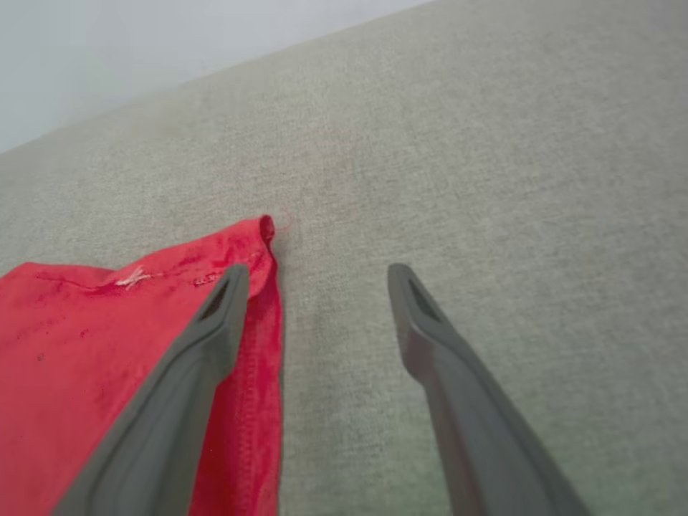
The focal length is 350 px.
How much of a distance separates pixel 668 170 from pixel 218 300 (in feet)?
0.625

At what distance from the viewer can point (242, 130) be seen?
236mm

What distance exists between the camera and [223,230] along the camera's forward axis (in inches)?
6.63

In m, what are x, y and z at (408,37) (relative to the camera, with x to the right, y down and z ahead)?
(0.048, -0.165, 0.263)

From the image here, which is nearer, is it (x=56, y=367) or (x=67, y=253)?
(x=56, y=367)

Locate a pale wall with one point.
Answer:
(72, 58)

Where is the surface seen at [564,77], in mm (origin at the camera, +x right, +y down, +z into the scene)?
(123, -102, 202)

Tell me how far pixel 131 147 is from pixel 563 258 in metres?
0.293

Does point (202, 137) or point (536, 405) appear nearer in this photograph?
point (536, 405)

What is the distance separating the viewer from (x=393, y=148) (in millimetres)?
194

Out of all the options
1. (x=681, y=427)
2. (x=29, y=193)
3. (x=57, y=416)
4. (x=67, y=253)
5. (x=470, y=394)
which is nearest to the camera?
(x=470, y=394)

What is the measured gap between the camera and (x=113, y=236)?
20.2 cm

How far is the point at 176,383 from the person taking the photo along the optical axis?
0.067 meters

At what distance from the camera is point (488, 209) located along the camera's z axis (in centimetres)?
16.0

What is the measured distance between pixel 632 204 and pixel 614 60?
0.362ft

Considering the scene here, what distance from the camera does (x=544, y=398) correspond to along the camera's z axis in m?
0.119

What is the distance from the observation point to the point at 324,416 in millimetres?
128

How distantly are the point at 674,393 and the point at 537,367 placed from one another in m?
0.040
